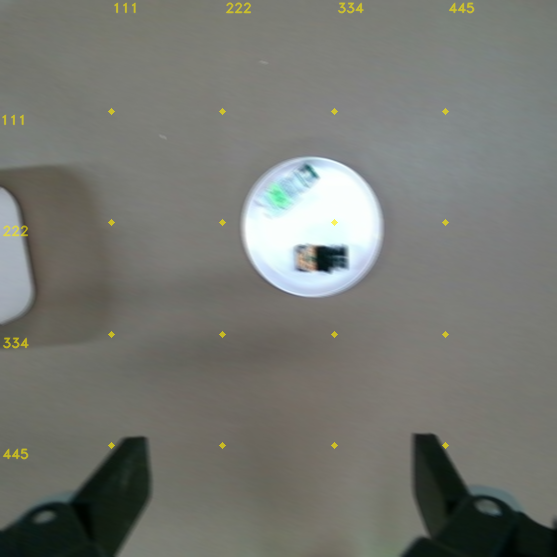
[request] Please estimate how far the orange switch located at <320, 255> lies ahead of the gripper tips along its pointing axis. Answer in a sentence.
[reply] The orange switch located at <320, 255> is 44.1 cm ahead.
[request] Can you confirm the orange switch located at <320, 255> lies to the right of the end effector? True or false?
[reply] true
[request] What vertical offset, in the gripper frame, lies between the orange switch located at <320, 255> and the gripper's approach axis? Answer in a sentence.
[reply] Jog 4.2 cm up.
